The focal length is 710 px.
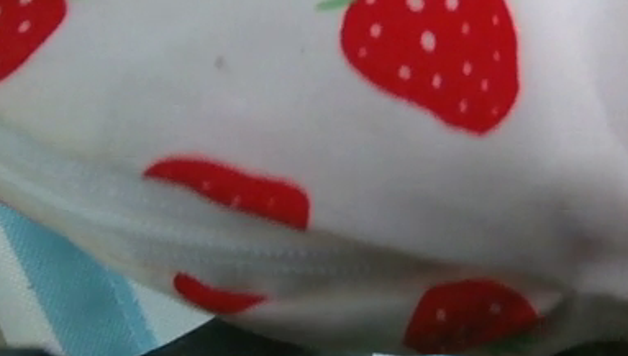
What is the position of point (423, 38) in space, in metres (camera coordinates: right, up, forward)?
(0.010, 0.013, 0.065)

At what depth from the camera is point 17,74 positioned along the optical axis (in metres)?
0.080

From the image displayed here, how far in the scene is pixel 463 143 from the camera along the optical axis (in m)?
0.063

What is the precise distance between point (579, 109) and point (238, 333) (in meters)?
0.047

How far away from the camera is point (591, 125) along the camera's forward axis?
0.062m

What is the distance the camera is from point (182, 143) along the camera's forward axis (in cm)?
7.1

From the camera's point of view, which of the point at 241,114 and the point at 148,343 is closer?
the point at 241,114

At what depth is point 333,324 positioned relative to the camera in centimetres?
7.3

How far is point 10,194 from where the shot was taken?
0.275 feet

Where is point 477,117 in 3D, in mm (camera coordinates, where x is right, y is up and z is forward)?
(15, 6, 63)

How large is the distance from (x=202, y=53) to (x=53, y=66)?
0.017m

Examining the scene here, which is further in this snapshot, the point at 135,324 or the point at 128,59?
the point at 135,324

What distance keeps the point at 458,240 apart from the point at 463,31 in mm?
20

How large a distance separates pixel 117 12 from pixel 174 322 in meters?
0.124

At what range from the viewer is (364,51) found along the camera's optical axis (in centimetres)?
6.7

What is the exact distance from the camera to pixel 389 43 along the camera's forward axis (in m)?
0.066

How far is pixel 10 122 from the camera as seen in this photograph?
3.11 inches

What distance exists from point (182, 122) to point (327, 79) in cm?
1.5

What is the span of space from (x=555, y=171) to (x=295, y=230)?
0.98 inches

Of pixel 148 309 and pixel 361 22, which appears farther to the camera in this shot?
pixel 148 309

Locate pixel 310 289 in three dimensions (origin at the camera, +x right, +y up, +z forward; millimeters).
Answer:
(0, -11, 72)
